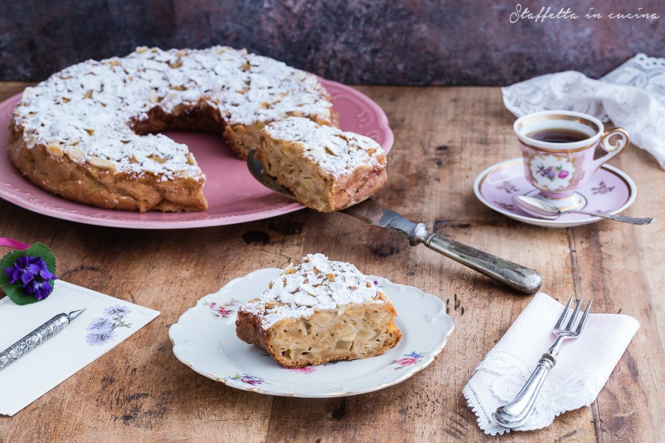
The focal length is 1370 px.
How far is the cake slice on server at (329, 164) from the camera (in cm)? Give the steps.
Edges: (257, 147), (383, 186)
True size ≈ 10.5 cm
Size in the image = √((383 − 257)² + (186 − 147)²) = 132 px
Depth = focal length × true size / size in the image = 1370 × 10.5 / 132 = 109.0 cm
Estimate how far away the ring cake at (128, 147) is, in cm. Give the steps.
Edges: (10, 125), (336, 125)
True size ≈ 28.5 cm
Size in the image = 336 − 10 = 326 px
Depth = focal length × true size / size in the image = 1370 × 28.5 / 326 = 119.8 cm
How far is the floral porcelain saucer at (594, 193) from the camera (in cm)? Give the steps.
Edges: (473, 187), (634, 200)
True size ≈ 13.3 cm
Size in the image = √((634 − 473)² + (200 − 187)²) = 162 px
Depth = focal length × true size / size in the image = 1370 × 13.3 / 162 = 112.5 cm
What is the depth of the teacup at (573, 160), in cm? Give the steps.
Edges: (516, 137), (629, 137)
True size ≈ 9.1 cm
Size in the image = 629 − 516 = 113 px
Depth = focal length × true size / size in the image = 1370 × 9.1 / 113 = 110.3 cm
